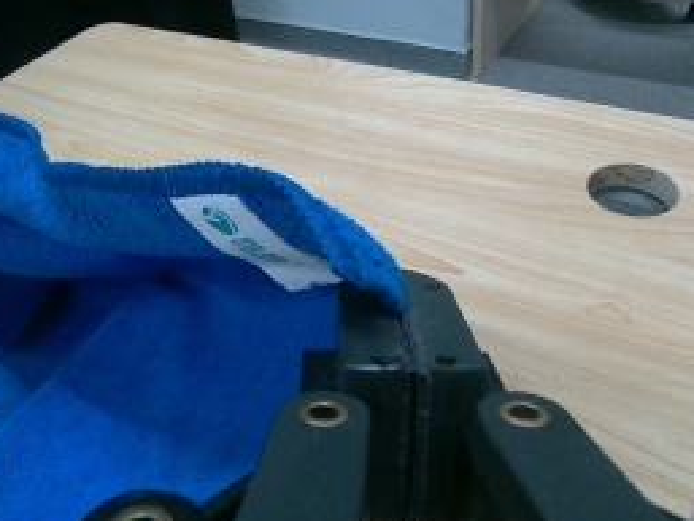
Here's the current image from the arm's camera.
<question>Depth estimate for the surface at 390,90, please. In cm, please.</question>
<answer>approximately 45.6 centimeters</answer>
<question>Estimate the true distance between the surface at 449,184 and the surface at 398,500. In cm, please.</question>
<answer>approximately 30.3 centimeters</answer>
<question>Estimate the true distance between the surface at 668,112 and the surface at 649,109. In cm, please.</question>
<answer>approximately 4.0 centimeters</answer>
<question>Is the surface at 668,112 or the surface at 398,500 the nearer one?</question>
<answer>the surface at 398,500</answer>
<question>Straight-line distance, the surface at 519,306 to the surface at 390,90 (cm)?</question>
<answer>approximately 22.9 centimeters</answer>
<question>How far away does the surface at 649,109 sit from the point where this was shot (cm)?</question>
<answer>approximately 138.2 centimeters</answer>
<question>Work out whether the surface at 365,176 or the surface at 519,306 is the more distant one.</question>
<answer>the surface at 365,176</answer>
